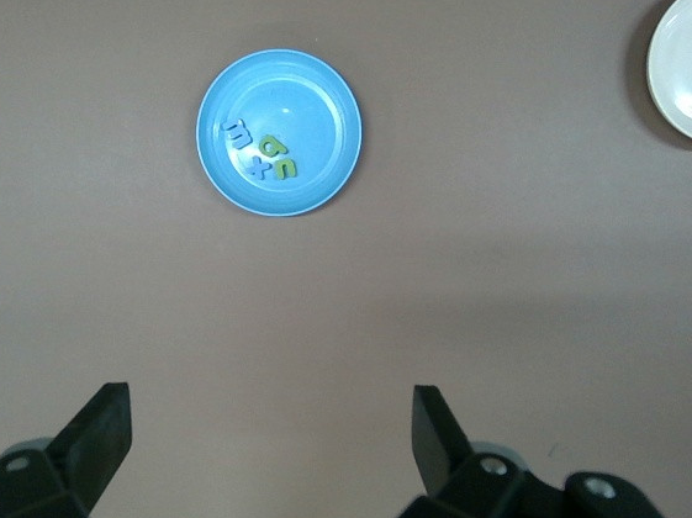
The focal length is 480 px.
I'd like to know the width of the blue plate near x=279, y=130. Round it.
20 centimeters
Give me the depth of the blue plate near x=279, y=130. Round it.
59 centimeters
